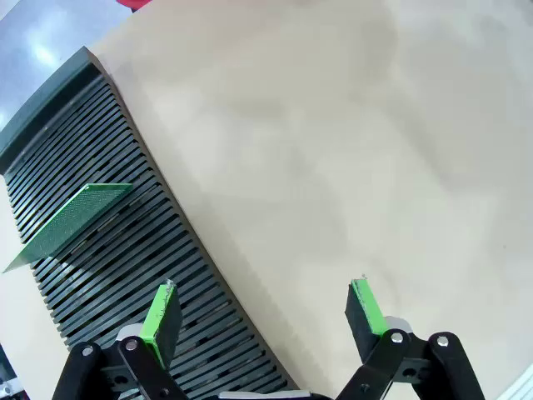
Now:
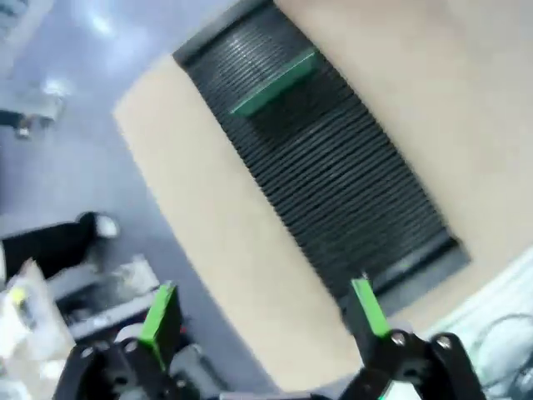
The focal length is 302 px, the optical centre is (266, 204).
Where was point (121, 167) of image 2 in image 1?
hidden
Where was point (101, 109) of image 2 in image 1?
hidden
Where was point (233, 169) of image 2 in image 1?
[48, 317]
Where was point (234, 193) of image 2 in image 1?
[53, 347]
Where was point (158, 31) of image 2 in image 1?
hidden
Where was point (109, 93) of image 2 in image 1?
hidden
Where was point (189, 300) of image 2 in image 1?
hidden
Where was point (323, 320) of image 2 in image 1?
out of view
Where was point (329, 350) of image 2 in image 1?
out of view
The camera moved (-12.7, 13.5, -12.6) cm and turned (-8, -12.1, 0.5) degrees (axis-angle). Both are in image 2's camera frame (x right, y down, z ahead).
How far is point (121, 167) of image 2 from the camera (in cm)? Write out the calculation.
Same point in image 1: hidden, so can't triangulate
Depth ≈ 167.6 cm
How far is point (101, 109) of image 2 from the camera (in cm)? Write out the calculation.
Same point in image 1: hidden, so can't triangulate
Depth ≈ 173.0 cm
